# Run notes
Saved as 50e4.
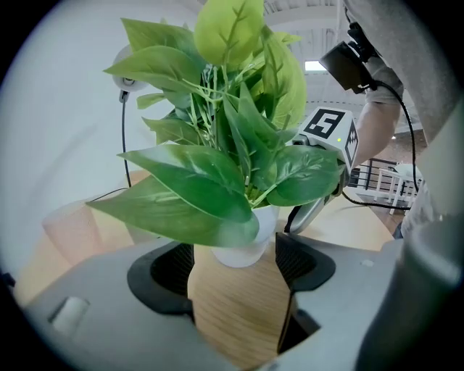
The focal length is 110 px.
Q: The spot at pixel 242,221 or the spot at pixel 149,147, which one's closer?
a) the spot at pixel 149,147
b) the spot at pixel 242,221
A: b)
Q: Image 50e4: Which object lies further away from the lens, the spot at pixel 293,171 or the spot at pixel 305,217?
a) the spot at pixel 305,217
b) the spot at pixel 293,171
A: a)
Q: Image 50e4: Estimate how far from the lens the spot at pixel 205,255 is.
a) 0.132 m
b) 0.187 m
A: a)
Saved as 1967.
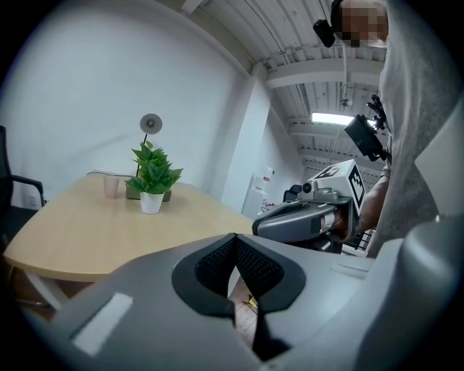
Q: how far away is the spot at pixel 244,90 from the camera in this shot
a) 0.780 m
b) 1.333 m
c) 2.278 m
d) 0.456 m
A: b)
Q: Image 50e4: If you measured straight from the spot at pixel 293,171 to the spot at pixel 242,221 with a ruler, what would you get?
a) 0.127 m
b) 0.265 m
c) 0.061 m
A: c)
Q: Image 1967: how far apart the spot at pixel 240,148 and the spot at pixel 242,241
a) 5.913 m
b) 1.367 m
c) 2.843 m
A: b)
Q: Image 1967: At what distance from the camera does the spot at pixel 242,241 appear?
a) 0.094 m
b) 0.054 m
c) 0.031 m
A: a)
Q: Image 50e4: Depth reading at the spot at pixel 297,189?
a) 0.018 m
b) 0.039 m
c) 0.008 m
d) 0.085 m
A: d)
